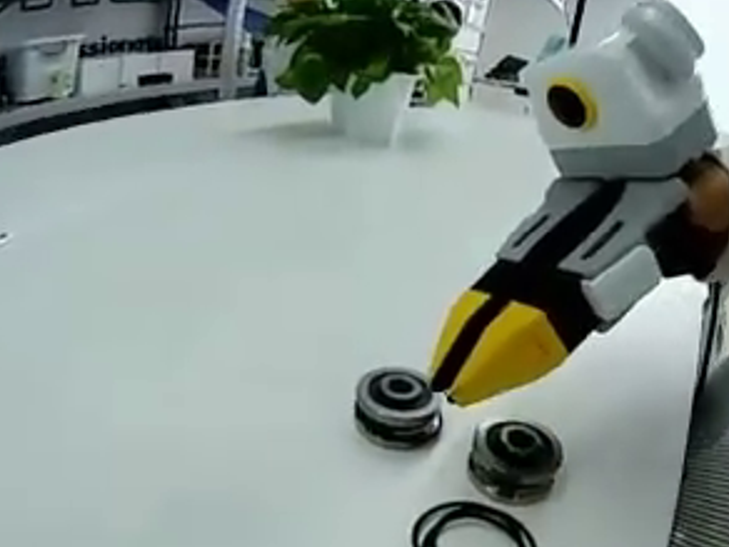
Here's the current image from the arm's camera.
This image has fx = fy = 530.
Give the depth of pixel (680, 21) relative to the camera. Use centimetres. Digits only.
18.1

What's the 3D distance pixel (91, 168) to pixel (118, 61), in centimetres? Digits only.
200.2

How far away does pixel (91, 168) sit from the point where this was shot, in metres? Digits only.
0.685

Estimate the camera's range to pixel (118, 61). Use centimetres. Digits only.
225.8

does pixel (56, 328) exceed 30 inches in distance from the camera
No

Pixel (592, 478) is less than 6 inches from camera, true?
No

